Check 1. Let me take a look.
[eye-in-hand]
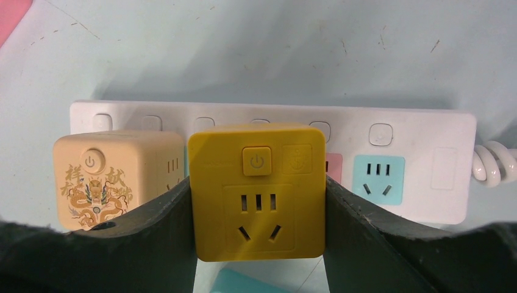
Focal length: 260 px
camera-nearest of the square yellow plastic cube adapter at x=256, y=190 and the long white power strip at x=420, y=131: The square yellow plastic cube adapter
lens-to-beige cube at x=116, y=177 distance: 14.2 cm
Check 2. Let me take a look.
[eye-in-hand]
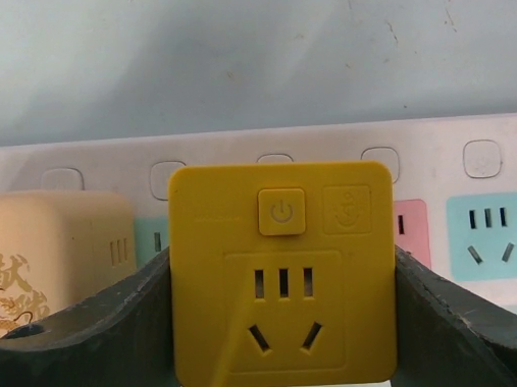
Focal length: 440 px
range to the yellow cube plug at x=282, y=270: 11.0 cm
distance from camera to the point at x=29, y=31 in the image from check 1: 23.9 cm
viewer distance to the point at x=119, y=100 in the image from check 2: 20.8 cm
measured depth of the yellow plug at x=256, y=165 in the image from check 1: 10.9 cm
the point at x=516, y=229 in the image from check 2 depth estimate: 16.9 cm
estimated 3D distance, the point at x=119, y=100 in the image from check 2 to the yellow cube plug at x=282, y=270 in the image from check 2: 13.6 cm
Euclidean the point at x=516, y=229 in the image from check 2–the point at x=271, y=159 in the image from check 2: 10.3 cm
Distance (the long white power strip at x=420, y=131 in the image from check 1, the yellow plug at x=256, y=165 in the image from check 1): 13.0 cm
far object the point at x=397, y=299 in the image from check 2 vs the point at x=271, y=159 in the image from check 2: The point at x=271, y=159 in the image from check 2
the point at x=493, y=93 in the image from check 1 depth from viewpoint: 19.4 cm
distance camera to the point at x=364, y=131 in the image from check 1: 18.1 cm
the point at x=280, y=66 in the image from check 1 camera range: 21.3 cm
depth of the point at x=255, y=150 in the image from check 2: 17.5 cm
